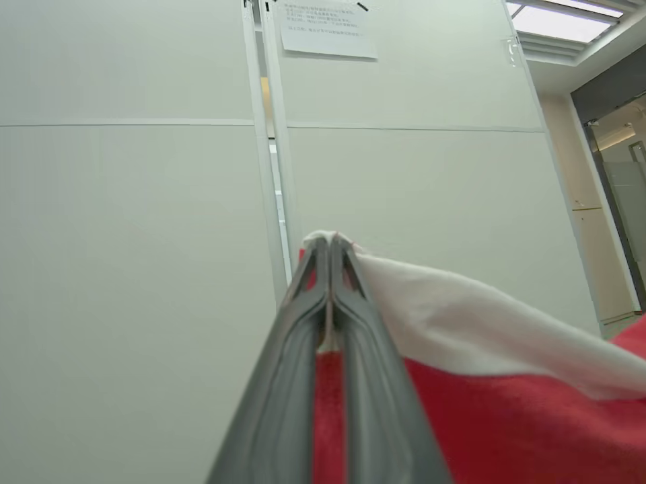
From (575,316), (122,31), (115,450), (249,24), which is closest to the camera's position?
(115,450)

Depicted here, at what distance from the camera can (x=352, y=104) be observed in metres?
0.981

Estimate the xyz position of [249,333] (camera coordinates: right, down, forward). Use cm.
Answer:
(-16.8, 20.7, 75.3)

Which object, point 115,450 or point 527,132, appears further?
point 527,132

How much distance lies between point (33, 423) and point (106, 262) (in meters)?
0.331

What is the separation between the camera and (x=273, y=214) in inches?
32.59

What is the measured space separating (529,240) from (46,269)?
130.9 centimetres

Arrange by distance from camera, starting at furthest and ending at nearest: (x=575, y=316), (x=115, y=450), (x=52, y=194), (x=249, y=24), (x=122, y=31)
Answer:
(x=575, y=316)
(x=249, y=24)
(x=122, y=31)
(x=52, y=194)
(x=115, y=450)

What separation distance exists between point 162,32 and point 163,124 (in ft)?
0.899

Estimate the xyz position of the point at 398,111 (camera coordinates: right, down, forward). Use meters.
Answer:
(0.241, -0.418, 1.029)

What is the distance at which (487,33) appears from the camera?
4.088 feet

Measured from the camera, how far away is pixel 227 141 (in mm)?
828

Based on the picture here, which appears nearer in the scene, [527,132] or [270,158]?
[270,158]

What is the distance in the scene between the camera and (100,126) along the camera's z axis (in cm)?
74.2

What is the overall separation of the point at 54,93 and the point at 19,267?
409mm

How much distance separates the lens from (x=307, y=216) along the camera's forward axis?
855mm

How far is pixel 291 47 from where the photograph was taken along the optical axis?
95.6 cm

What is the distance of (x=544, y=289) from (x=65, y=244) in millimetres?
1302

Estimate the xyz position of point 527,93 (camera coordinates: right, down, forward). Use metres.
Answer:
(0.785, -0.570, 1.227)

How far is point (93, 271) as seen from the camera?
26.95 inches

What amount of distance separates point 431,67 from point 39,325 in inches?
51.75

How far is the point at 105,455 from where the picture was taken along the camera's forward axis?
0.629 meters

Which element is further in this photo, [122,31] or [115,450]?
[122,31]
